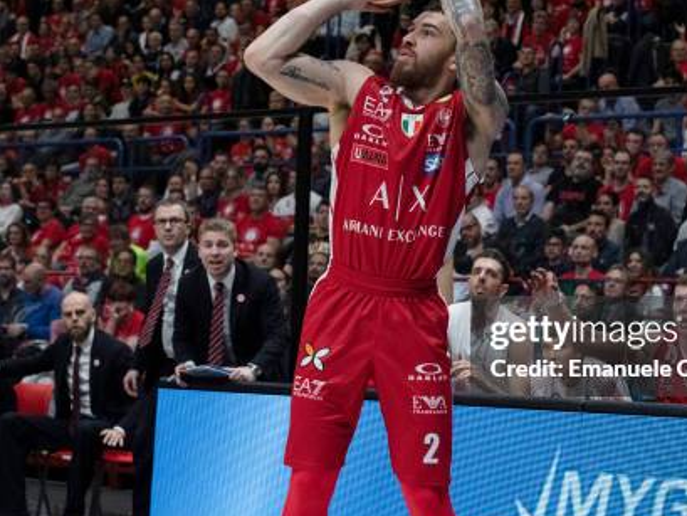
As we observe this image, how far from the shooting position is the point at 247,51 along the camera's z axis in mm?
10241

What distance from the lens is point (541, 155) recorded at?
762 inches

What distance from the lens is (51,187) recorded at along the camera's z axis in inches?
951

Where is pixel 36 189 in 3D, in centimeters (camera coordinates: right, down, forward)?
(-237, -53, 2410)

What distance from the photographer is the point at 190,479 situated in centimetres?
1526

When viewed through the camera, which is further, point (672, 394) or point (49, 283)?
point (49, 283)

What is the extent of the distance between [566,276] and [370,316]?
7326mm

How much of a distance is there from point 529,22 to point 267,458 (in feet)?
49.7

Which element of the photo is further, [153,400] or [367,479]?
[153,400]

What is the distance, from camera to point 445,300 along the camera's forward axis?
10.6m

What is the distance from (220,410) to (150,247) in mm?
9320

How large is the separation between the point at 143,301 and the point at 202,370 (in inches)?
251

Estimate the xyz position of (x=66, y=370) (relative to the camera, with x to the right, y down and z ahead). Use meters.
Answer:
(-1.65, 0.67, 18.60)

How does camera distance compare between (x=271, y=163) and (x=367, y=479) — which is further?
(x=271, y=163)

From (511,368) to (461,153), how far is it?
3575 millimetres

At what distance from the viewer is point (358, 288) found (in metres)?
9.85

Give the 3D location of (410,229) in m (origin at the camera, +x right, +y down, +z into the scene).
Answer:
(0.21, -0.09, 9.85)

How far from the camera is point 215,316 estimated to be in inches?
664

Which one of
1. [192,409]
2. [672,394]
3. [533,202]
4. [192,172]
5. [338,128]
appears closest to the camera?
[338,128]

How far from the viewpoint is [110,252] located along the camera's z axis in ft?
76.5

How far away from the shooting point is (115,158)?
24.1m

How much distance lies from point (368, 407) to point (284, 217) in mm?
6751

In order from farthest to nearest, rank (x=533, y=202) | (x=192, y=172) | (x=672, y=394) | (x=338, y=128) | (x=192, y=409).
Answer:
(x=192, y=172) > (x=533, y=202) > (x=192, y=409) > (x=672, y=394) > (x=338, y=128)
